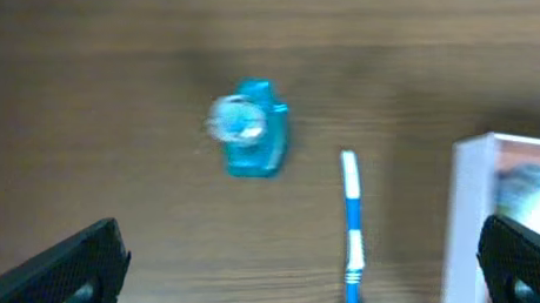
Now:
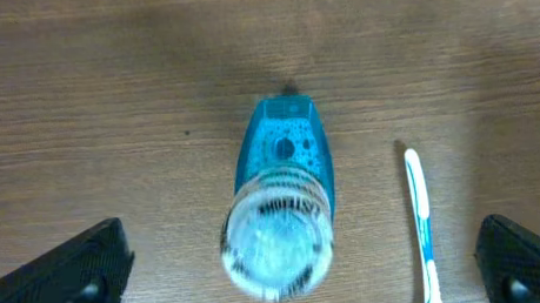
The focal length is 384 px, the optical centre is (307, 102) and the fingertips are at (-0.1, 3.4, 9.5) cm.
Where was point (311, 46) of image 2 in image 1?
[289, 81]
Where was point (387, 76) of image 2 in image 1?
[337, 104]
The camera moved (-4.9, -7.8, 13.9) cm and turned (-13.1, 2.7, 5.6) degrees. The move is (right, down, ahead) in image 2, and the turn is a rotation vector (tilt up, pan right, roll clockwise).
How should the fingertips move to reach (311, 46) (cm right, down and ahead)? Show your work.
In image 1: (289, 81)
Lens distortion: small
Corrected for the turn = (289, 81) rotated by (13.1, -2.7, -5.6) degrees = (263, -7)
Parallax in y = -7 - 46 = -53 px
Pixels from centre = -7 - 102 = -109 px
Depth = (focal length * move down - pixels from centre * move ahead) / parallax = (384 * (-7.8) - (-109) * 13.9) / (-53) = (-2995.2 - (-1515.1)) / (-53) = -1480.1 / (-53) = 27.9 cm
Right of the camera = (x - centre x) * depth / focal length = (311 - 307) * 27.9 / 384 = 0.3 cm
Down from the camera = (y - centre y) * depth / focal length = (46 - 102) * 27.9 / 384 = -4.1 cm
Offset = (right, down, depth) - fingertips = (0.3, -4.1, 27.9) - (-0.1, 3.4, 9.5) = (0.4, -7.5, 18.4) cm
If I closed now, would that point be between the fingertips? no
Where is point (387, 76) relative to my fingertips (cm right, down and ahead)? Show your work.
In image 1: (337, 104)
Lens distortion: small
Corrected for the turn = (337, 104) rotated by (13.1, -2.7, -5.6) degrees = (315, 13)
Parallax in x = 315 - 387 = -72 px
Pixels from centre = 315 - 307 = 8 px
Depth = (focal length * move right - pixels from centre * move ahead) / parallax = (384 * (-4.9) - 8 * 13.9) / (-72) = (-1881.6 - 111.2) / (-72) = -1992.8 / (-72) = 27.7 cm
Right of the camera = (x - centre x) * depth / focal length = (387 - 307) * 27.7 / 384 = 5.8 cm
Down from the camera = (y - centre y) * depth / focal length = (76 - 102) * 27.7 / 384 = -1.9 cm
Offset = (right, down, depth) - fingertips = (5.8, -1.9, 27.7) - (-0.1, 3.4, 9.5) = (5.9, -5.3, 18.2) cm
If I closed now, would that point be between the fingertips? no
